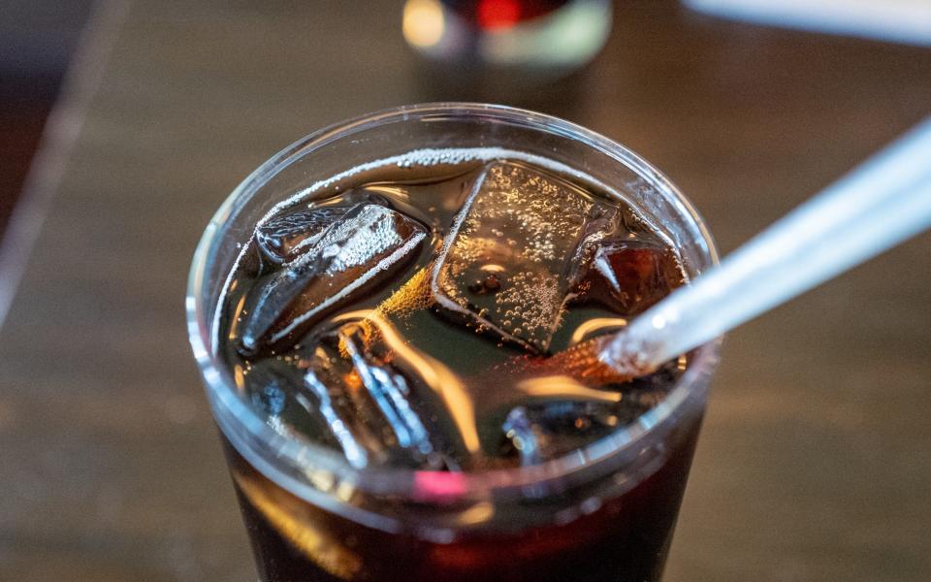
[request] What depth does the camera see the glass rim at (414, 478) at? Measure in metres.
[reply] approximately 0.208 m
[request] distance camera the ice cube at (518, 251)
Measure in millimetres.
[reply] approximately 257 mm
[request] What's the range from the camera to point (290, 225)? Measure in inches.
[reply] approximately 10.3 in
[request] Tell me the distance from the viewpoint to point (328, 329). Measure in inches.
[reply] approximately 9.7 in
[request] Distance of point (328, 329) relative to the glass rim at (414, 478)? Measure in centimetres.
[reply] approximately 4.4 cm
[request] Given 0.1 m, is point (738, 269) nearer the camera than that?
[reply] no
